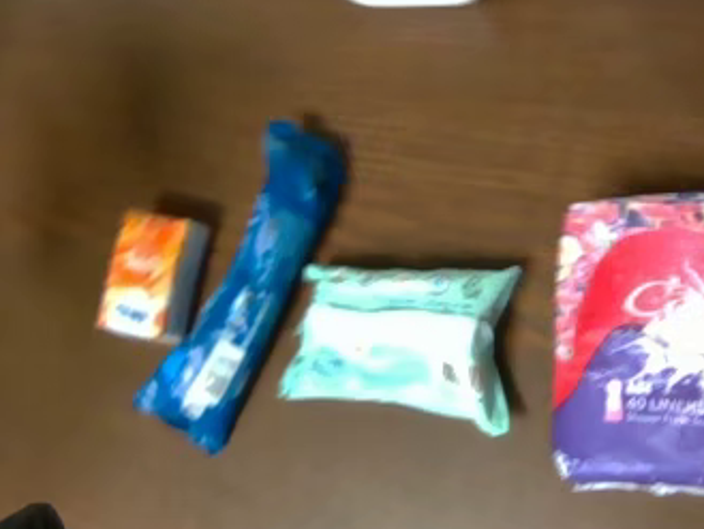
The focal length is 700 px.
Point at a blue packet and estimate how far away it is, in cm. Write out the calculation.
Position in the image: (195, 390)
Edges: (177, 427), (319, 138)
Apparent span = √((319 − 177)² + (427 − 138)²) = 322 px
Physical span ≈ 18.6 cm
Depth = focal length × physical span ÷ apparent span = 700 × 18.6 ÷ 322 = 40.4 cm
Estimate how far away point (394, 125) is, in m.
0.414
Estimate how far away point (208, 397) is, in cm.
38.9
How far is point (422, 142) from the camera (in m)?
0.405
